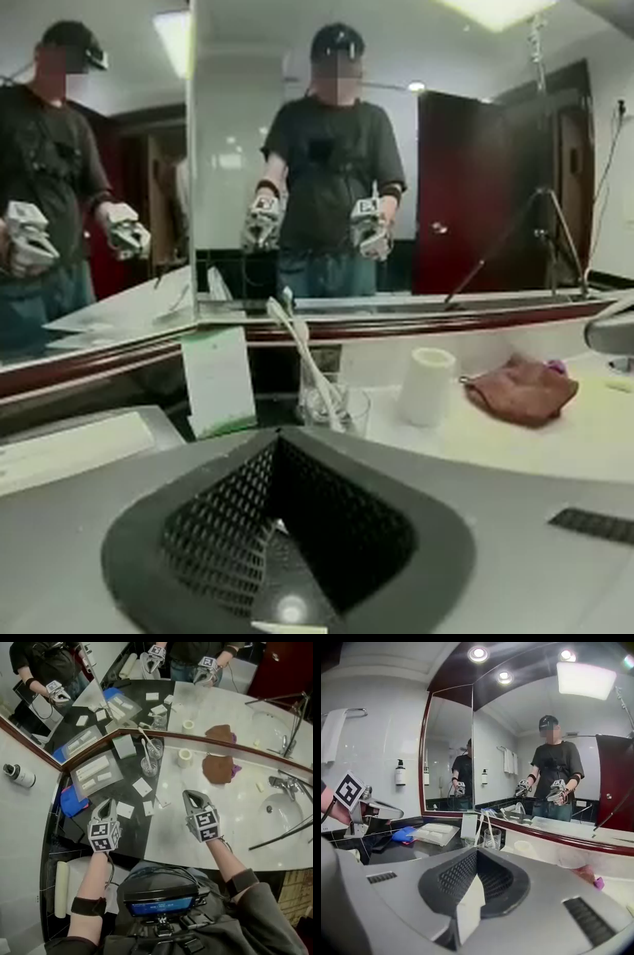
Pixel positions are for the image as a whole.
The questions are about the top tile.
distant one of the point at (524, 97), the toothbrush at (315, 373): point at (524, 97)
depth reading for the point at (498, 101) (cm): 175.0
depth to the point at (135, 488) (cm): 6.6
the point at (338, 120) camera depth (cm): 99.6
